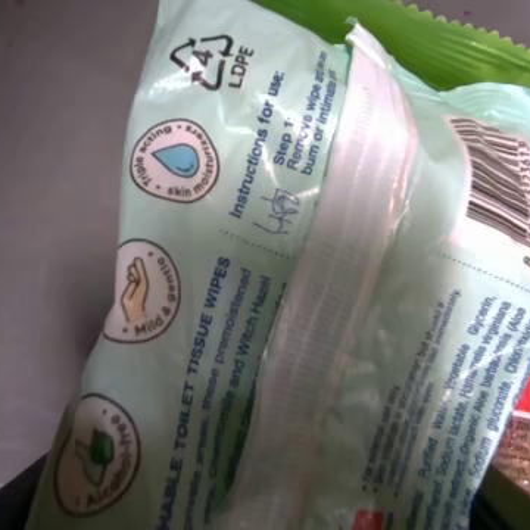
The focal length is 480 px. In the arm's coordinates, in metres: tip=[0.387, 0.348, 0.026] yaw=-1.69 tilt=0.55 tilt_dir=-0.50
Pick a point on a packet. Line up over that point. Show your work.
Packet: pixel (284, 119)
Spot straight below the gripper: (260, 435)
Offset right in the image ≈ -0.003 m
Offset up in the image ≈ 0.054 m
Image right, in the arm's axes = (cos(yaw), sin(yaw)) = (cos(-1.69), sin(-1.69)) = (-0.119, -0.993)
Image up, in the arm's axes = (-sin(yaw), cos(yaw)) = (0.993, -0.119)
Move = offset right × image right + offset up × image up = -0.003 × (-0.119, -0.993) + 0.054 × (0.993, -0.119) = (0.054, -0.003) m
Goal = tip + move = (0.387, 0.348) + (0.054, -0.003) = (0.441, 0.345) m
Distance to move = √(0.054² + (-0.003)²) = 0.054 m
Lined up already (within 0.02 m)? 0.054 ≥ 0.02, so no
